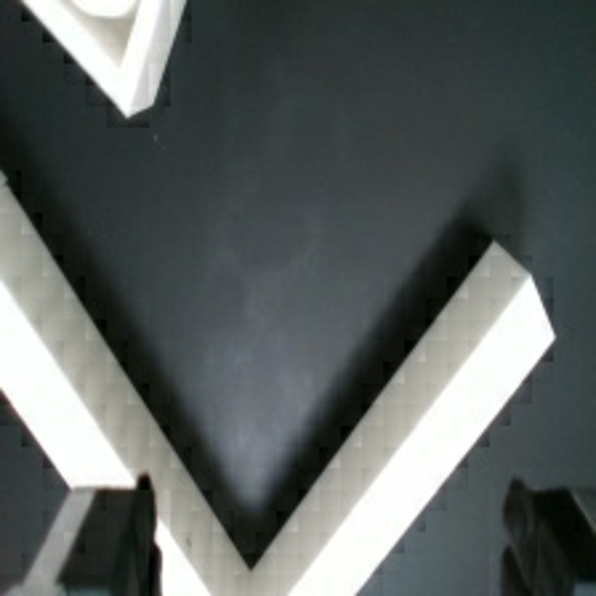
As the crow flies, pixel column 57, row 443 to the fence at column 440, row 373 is 156 mm.
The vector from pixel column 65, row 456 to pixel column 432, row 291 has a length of 161 mm.
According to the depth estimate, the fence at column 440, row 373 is 174 mm from the camera.
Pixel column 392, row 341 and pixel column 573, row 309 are 88 mm apart.
